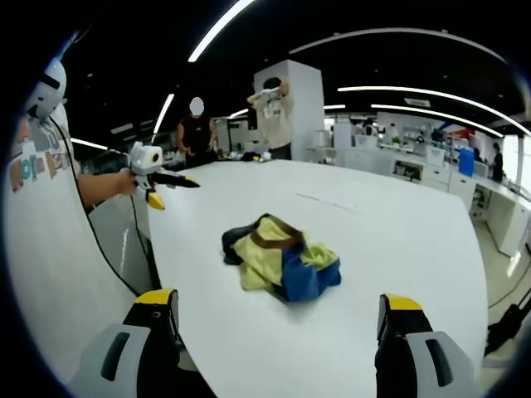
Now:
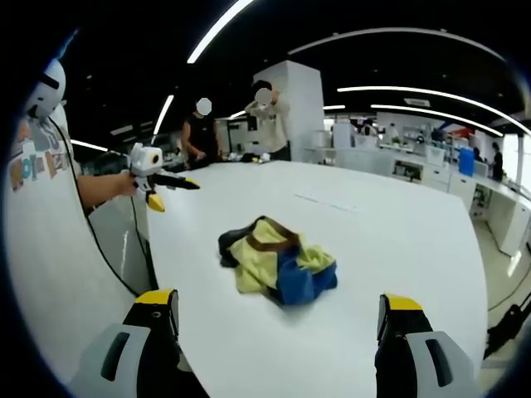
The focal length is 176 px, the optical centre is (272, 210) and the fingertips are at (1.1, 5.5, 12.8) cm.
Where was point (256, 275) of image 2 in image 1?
[261, 272]
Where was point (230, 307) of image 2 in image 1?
[233, 304]
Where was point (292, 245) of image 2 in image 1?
[296, 242]
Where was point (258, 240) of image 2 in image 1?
[262, 237]
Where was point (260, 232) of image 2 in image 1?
[264, 230]
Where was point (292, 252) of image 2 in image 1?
[296, 249]
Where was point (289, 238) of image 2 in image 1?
[293, 235]
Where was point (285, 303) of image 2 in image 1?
[290, 299]
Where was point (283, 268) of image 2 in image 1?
[287, 265]
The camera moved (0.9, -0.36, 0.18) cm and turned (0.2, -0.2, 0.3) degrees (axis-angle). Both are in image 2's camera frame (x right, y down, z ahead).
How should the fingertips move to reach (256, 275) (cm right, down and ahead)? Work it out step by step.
In image 1: (261, 272)
Lens distortion: small
Without the rotation = (261, 272) rotated by (-0.2, 0.2, -0.3) degrees = (262, 273)
Shift in x = 262 − 256 = 6 px, too small to triangulate
Estimated depth ≈ 29.4 cm
Right of the camera ≈ -2.8 cm
Down from the camera ≈ 11.4 cm
From the fingertips = (right, down, depth) − fingertips = (-2.8, 11.4, 29.4) − (1.1, 5.5, 12.8) = (-3.9, 5.9, 16.6) cm
Would the fingertips close on that exact spot? no
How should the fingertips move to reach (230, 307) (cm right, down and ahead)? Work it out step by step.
In image 1: (233, 304)
Lens distortion: too large to triangulate
Estimated depth ≈ 26.1 cm
Right of the camera ≈ -7.2 cm
Down from the camera ≈ 16.4 cm
From the fingertips = (right, down, depth) − fingertips = (-7.2, 16.4, 26.1) − (1.1, 5.5, 12.8) = (-8.3, 10.9, 13.3) cm
Would the fingertips close on that exact spot? no
